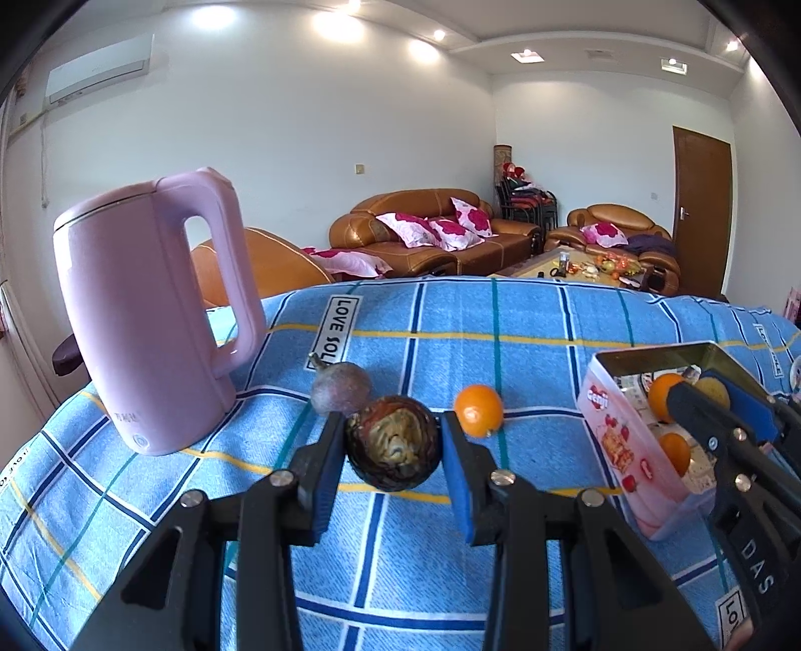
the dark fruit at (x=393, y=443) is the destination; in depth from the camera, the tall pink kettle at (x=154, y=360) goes closer
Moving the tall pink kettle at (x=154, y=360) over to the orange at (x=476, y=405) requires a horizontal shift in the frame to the right.
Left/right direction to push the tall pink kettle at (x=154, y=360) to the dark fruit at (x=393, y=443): right.
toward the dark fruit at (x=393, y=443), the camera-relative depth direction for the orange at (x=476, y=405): closer
